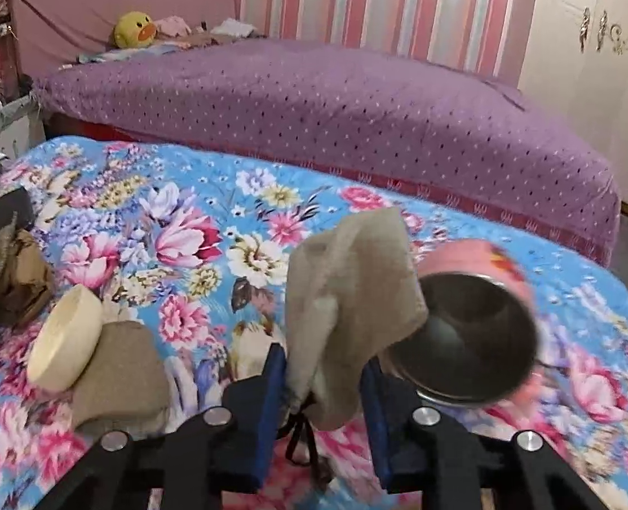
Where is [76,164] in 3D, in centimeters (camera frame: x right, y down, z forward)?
(-27.1, -10.4, 31.9)

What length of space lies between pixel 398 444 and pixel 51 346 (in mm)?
179

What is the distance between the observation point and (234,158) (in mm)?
327

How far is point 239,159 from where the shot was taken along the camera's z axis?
0.322 m

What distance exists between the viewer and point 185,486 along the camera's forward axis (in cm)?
5.2

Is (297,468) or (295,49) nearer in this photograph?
(297,468)

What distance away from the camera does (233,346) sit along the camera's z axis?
0.179m

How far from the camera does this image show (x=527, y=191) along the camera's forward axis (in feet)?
2.365

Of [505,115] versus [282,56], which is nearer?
[505,115]

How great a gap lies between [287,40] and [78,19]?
59.89 inches

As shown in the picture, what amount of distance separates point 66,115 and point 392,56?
73.36 inches

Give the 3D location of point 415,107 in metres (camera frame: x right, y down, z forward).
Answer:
(0.240, -0.352, 0.752)

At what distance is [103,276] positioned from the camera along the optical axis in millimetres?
207

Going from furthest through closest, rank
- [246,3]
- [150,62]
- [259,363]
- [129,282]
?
[246,3], [150,62], [129,282], [259,363]

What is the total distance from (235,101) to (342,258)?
2.754ft

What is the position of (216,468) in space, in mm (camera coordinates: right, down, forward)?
(-21, 45, 62)

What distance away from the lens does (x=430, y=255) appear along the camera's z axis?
6.31 inches

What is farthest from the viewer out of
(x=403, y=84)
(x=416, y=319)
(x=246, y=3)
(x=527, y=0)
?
(x=246, y=3)

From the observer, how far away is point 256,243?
0.786 ft

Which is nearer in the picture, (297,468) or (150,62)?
(297,468)

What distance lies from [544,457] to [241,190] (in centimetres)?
26.9

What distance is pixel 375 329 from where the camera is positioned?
10.6 cm

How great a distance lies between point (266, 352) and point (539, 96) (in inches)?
88.47
